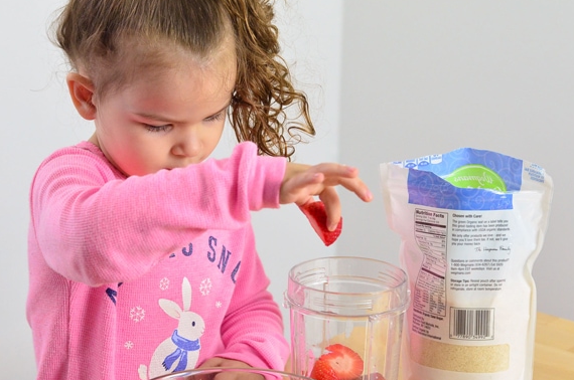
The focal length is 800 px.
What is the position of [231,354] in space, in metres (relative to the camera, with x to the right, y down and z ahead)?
(-0.06, 0.18, 0.88)

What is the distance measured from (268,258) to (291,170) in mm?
1274

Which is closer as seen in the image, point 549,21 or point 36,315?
point 36,315

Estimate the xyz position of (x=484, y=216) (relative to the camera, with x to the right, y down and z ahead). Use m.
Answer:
(0.18, 0.02, 0.71)

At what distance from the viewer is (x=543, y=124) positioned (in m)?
1.67

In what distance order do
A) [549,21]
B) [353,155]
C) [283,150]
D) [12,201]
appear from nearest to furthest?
[283,150] → [12,201] → [549,21] → [353,155]

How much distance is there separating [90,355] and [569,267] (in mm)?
1152

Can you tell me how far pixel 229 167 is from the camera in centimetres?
59

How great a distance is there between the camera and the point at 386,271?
761 millimetres

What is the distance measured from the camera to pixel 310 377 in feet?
2.21

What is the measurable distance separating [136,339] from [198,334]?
0.08m

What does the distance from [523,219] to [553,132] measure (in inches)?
39.4

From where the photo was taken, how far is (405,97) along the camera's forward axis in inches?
74.9

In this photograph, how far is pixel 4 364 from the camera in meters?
1.38

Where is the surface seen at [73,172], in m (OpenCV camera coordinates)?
(-0.20, -0.02, 0.76)

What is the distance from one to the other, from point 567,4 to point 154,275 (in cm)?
112

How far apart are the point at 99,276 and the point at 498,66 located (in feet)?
4.22

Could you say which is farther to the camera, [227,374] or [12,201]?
[12,201]

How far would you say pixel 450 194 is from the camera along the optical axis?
2.34ft

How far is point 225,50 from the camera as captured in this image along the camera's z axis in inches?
32.6

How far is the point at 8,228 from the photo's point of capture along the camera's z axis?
1322mm

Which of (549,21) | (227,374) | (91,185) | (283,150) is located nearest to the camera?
(227,374)
